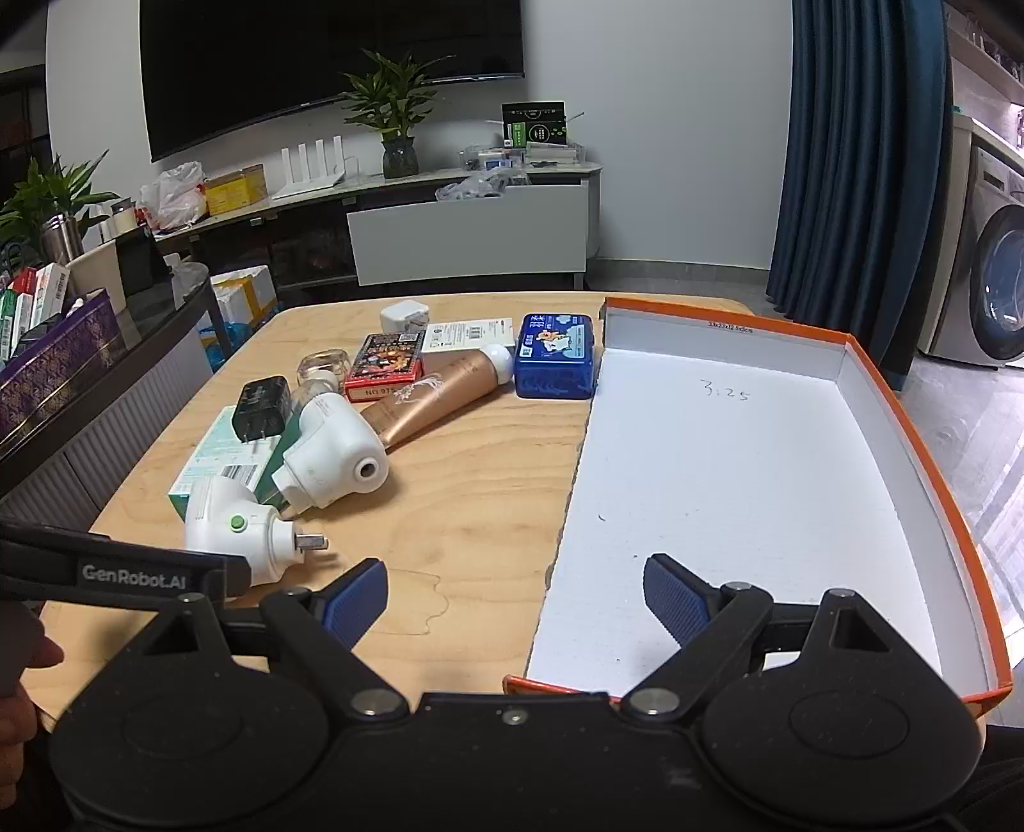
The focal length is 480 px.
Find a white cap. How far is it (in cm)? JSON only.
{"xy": [499, 356], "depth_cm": 35.2}
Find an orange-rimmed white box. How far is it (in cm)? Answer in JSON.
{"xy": [752, 448], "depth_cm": 30.0}
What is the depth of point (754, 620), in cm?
7.5
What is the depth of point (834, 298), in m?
1.095
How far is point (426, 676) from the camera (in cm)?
19.3
